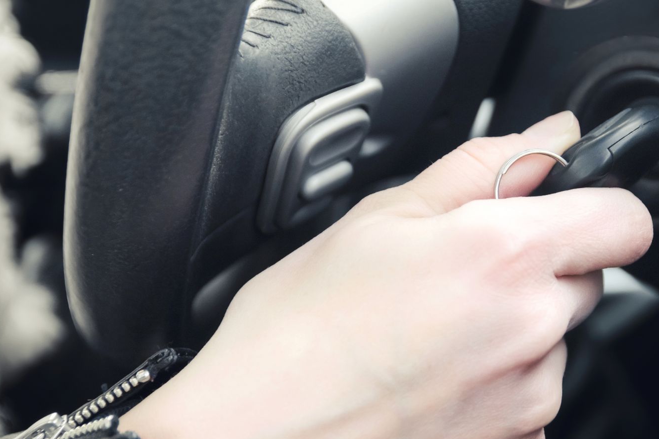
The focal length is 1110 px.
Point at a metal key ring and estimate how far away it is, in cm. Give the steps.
Location: (520, 157)
Endpoints: (493, 186), (552, 152)
Span in the image = √((552 − 493)² + (186 − 152)²) = 68 px
Real span ≈ 1.6 cm
Distance from the camera = focal length × real span / span in the image = 1110 × 1.6 / 68 = 26.1 cm
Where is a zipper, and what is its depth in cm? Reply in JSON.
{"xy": [60, 428], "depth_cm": 24.8}
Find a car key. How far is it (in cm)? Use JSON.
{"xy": [616, 150], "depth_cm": 26.3}
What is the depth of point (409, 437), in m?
0.243
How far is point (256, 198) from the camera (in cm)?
27.9
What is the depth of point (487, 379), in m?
0.240
